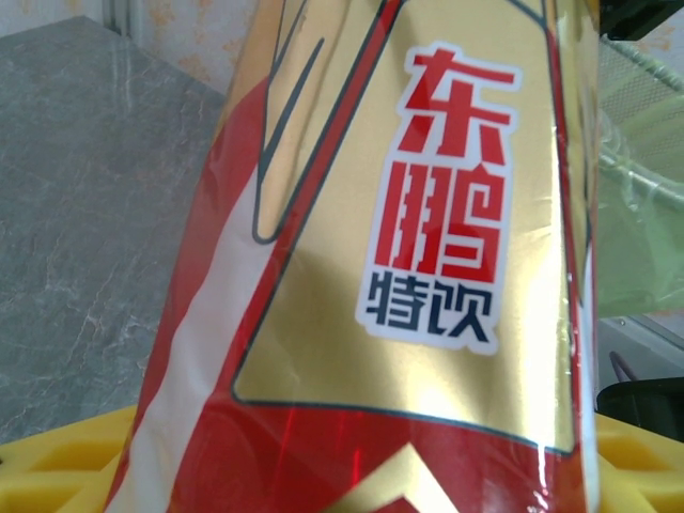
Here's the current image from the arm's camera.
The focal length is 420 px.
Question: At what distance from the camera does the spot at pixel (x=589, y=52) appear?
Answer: The estimated depth of the spot at pixel (x=589, y=52) from the camera is 7.0 centimeters.

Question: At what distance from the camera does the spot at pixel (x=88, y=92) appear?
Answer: The estimated depth of the spot at pixel (x=88, y=92) from the camera is 50.0 centimeters.

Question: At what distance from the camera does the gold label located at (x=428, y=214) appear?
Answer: The estimated depth of the gold label located at (x=428, y=214) from the camera is 5.7 centimeters.

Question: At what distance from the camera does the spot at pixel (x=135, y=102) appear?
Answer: The estimated depth of the spot at pixel (x=135, y=102) from the camera is 51.9 centimeters.

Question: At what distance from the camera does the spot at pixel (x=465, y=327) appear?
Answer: The estimated depth of the spot at pixel (x=465, y=327) from the camera is 5.4 centimeters.

